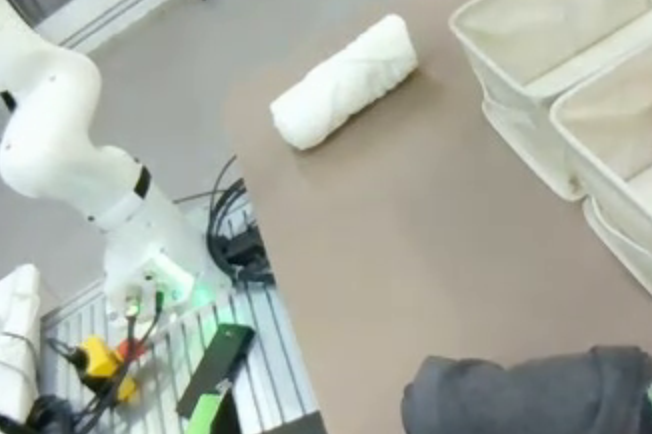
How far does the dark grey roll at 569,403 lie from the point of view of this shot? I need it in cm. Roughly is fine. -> 51 cm.
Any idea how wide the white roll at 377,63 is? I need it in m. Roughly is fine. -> 0.08 m.
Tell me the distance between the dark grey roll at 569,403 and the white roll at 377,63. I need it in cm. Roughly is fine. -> 58 cm.
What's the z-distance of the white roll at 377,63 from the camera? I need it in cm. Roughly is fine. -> 95 cm.
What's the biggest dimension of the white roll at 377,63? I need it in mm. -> 213 mm.
